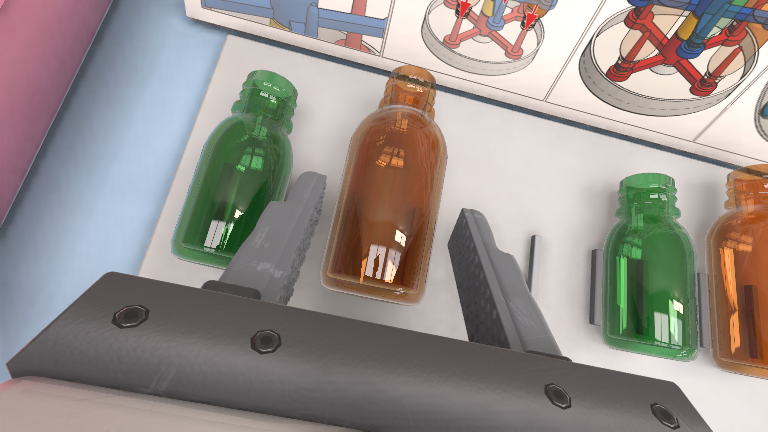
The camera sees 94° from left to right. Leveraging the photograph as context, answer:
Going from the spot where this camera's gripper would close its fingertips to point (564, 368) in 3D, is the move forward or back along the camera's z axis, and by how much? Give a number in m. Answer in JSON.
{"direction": "back", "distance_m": 0.085}

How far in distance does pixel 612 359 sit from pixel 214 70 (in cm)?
25.6

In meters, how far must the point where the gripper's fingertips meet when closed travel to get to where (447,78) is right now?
0.103

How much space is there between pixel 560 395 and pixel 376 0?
191 mm

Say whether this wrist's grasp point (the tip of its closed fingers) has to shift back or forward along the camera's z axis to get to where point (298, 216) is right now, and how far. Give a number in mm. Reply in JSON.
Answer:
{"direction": "back", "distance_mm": 39}

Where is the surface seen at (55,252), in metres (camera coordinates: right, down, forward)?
(-0.152, 0.017, 0.165)

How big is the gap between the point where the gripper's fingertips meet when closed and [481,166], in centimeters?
7.4

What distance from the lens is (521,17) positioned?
0.604 ft

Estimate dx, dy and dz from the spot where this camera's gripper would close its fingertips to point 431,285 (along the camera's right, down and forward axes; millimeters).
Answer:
(21, 37, 26)

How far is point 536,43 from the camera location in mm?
192

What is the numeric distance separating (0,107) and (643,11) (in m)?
0.293

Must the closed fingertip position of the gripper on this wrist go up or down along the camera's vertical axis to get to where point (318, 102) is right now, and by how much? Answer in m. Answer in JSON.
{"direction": "up", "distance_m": 0.059}

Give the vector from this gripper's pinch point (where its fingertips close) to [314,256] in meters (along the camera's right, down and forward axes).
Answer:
(-0.036, 0.022, 0.020)

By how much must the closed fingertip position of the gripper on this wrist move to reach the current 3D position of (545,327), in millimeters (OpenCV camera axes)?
(41, 32, -56)

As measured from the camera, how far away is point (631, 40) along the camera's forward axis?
187mm

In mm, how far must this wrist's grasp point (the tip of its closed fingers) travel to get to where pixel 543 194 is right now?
100

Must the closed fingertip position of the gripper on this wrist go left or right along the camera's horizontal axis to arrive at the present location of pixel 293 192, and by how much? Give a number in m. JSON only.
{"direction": "left", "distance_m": 0.035}

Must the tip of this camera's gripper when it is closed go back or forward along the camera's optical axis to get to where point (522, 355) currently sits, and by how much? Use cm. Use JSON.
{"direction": "back", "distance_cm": 8.5}

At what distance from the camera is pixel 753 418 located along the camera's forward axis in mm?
188

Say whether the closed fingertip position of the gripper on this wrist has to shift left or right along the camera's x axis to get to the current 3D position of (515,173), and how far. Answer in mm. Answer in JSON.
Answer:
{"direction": "right", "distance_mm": 71}
